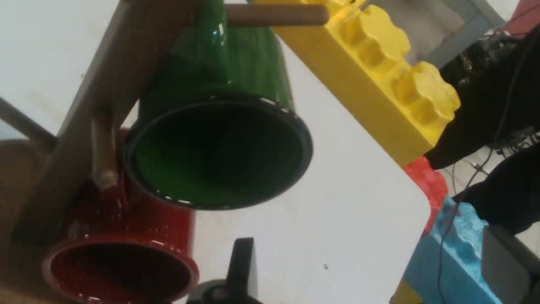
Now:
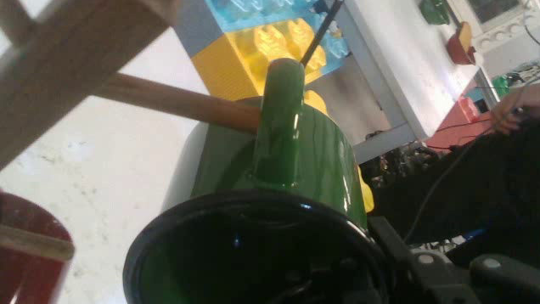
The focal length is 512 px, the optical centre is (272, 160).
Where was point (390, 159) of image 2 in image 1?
[474, 57]
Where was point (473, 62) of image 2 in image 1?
out of view
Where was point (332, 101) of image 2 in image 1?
[397, 12]
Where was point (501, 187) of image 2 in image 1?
out of view
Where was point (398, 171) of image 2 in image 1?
[485, 68]
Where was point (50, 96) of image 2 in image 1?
[156, 34]
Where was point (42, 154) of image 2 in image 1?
hidden
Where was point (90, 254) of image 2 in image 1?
hidden
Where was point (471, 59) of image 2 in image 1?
out of view
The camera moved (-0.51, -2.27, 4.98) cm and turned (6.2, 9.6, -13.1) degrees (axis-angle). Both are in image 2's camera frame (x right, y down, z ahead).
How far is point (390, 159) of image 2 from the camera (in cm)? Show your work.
Same point in image 1: (474, 57)
Lens distortion: small
With the camera's turn undone = (474, 57) rotated by (-6.2, -9.6, 13.1) degrees = (390, 153)
Disparity in y = 153 − 159 = -6 px, too small to triangulate
Depth ≈ 206.7 cm
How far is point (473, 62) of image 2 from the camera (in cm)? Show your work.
Same point in image 1: out of view, so can't triangulate
Depth ≈ 207.7 cm
